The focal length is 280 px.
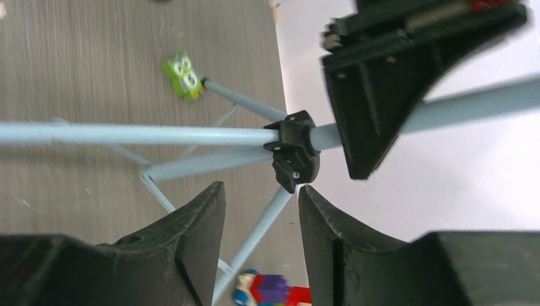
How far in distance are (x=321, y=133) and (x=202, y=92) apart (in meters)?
0.344

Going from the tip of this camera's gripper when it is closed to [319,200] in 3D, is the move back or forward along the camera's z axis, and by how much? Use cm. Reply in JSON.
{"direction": "back", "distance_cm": 3.6}

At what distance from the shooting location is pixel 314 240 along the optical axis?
10.2 centimetres

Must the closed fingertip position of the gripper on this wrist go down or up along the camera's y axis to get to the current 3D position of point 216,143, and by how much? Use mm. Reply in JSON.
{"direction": "up", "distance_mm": 27}

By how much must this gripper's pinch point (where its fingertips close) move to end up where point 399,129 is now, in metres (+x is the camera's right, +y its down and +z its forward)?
(0.086, -0.035, 0.021)

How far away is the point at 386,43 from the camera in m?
0.152

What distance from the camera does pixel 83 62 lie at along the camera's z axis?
1.070 ft

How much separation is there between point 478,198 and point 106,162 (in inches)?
26.97

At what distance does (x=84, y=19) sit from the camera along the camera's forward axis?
13.18 inches

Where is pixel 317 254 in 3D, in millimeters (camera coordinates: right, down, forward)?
(18, 34, 97)

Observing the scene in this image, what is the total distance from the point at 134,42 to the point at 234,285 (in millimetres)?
418

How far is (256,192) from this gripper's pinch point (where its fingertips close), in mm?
441

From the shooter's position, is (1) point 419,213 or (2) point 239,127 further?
(1) point 419,213

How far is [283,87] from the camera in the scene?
81.2 cm

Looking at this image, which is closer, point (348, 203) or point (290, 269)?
point (290, 269)

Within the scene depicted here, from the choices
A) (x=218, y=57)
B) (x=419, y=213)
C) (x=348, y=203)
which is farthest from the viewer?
(x=348, y=203)

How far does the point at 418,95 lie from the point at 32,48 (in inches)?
14.35

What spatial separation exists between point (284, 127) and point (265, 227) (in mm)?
115

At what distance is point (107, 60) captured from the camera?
351 millimetres

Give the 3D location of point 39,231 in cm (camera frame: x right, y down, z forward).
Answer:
(-22.1, 7.3, 26.4)

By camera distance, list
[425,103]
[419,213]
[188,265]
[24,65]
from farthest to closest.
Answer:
[419,213]
[24,65]
[425,103]
[188,265]

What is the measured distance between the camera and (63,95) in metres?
0.302

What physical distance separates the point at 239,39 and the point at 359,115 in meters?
0.525

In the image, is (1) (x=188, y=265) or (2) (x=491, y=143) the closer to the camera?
(1) (x=188, y=265)

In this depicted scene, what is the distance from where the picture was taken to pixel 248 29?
0.669m

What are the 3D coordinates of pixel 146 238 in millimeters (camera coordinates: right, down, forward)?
(-32, 22, 73)

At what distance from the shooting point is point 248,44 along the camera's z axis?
0.658m
